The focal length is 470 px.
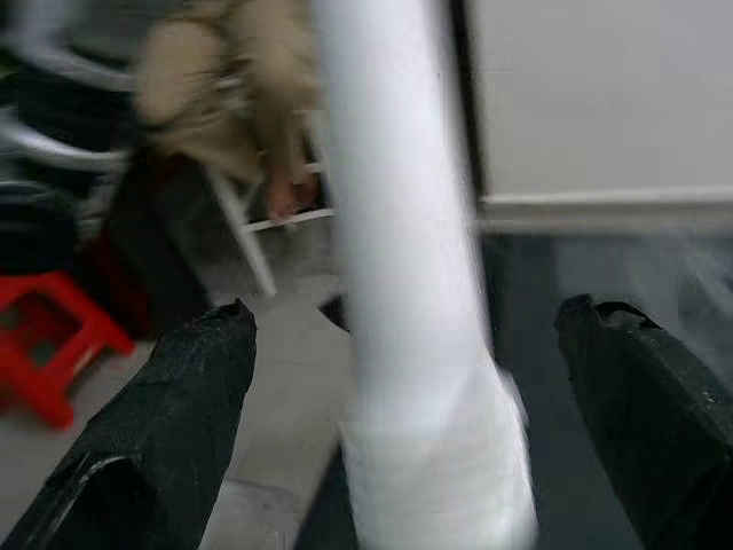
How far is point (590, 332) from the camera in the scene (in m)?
0.088

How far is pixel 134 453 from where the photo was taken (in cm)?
5.9

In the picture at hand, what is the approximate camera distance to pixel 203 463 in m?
0.073

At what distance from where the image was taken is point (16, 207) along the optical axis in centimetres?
26.1

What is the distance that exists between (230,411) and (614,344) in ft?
0.224

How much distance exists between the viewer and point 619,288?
25.3cm

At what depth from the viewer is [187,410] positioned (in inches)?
2.71

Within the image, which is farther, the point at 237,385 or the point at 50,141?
the point at 50,141

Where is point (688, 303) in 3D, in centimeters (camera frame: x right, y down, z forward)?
(16.1, 1.6, 23.3)

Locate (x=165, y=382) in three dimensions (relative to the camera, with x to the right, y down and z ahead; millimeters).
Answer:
(-30, 17, 69)

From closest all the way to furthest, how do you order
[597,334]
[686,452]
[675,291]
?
1. [686,452]
2. [597,334]
3. [675,291]

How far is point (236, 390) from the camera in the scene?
88mm

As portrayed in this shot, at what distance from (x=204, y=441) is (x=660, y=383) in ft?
0.229

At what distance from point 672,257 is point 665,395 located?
23.5 cm

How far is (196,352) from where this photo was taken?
76 millimetres

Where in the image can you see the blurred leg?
(400, 287)

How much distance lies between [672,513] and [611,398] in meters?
0.019

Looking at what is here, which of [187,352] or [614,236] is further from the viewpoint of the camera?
[614,236]
